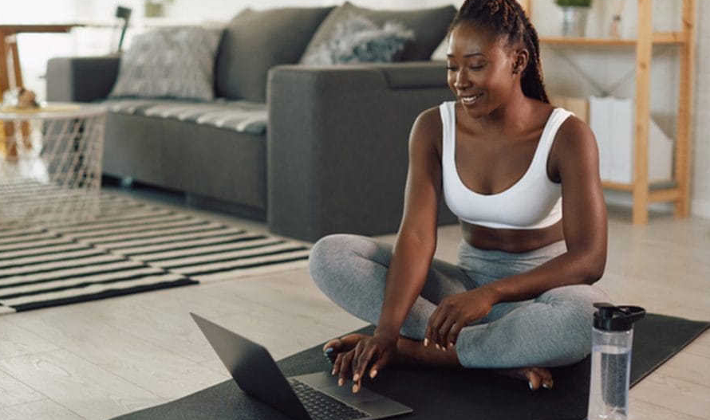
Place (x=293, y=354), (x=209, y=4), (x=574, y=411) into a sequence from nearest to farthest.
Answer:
1. (x=574, y=411)
2. (x=293, y=354)
3. (x=209, y=4)

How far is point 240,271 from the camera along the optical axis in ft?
10.5

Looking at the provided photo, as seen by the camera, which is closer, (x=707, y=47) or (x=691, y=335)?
(x=691, y=335)

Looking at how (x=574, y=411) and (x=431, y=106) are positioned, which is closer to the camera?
(x=574, y=411)

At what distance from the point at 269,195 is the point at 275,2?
107 inches

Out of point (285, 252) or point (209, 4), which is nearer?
point (285, 252)

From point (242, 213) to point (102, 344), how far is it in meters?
1.74

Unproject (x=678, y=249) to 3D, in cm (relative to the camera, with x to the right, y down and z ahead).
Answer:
(104, 13, 358)

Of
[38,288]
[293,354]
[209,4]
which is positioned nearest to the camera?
[293,354]

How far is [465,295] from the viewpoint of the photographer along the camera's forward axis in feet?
6.24

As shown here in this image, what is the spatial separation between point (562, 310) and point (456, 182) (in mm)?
344

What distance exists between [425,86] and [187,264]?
43.9 inches

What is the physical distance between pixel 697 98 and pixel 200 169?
1905 mm

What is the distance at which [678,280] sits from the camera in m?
3.13

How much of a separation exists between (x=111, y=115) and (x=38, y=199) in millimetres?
468

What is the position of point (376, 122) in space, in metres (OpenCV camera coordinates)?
(0.07, -0.30, 3.73)

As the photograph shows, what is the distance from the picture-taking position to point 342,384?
78.6 inches

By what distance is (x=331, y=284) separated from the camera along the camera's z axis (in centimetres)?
223

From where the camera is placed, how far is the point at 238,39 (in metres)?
4.79

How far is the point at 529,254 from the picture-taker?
85.0 inches

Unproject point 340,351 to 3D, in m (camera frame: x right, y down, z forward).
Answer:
(-0.03, 0.27, 2.12)

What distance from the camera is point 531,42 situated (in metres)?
2.10

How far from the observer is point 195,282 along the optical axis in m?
3.07
